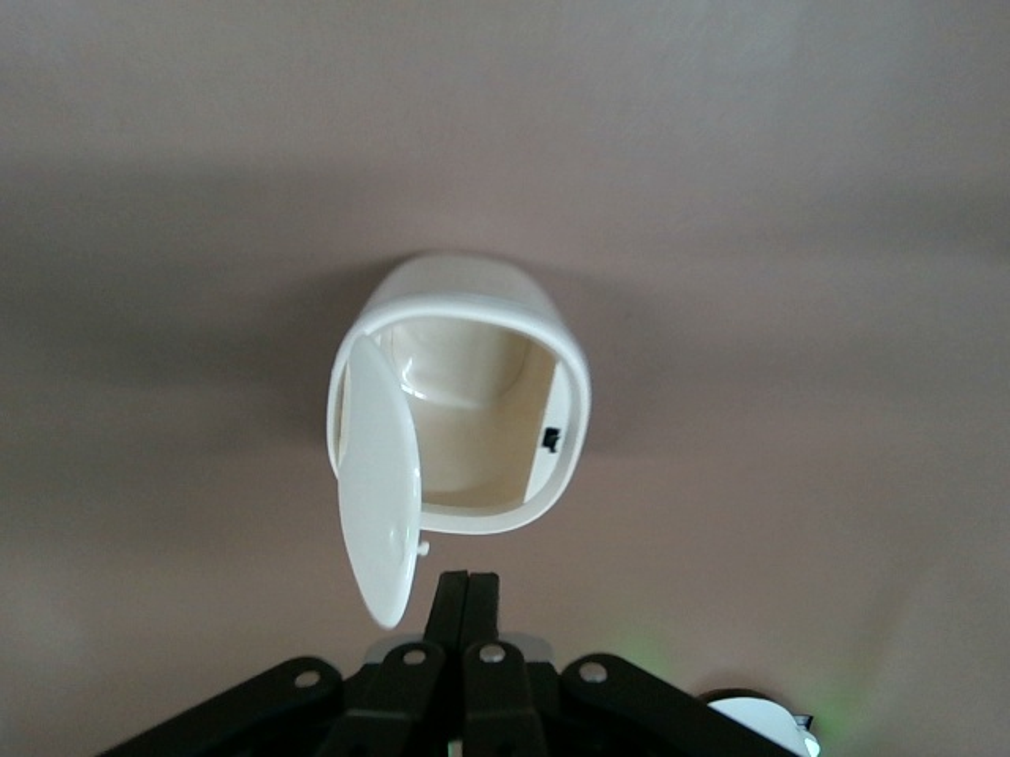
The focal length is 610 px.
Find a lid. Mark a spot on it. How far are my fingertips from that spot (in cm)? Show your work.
Where the fingertips would meet: at (473, 588), depth ≈ 15.5 cm
Lid: at (376, 458), depth ≈ 27.0 cm
Ahead = object depth - fingertip depth = 27.0 - 15.5 = 11.5 cm
Right of the fingertips ≈ -5.1 cm
Down from the fingertips ≈ -1.8 cm
Total distance = sqrt(ahead^2 + right^2 + down^2) = sqrt(11.5^2 + (-5.1)^2 + (-1.8)^2) = 12.7 cm
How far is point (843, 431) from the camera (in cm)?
48.4
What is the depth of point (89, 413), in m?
0.444
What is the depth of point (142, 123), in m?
0.365
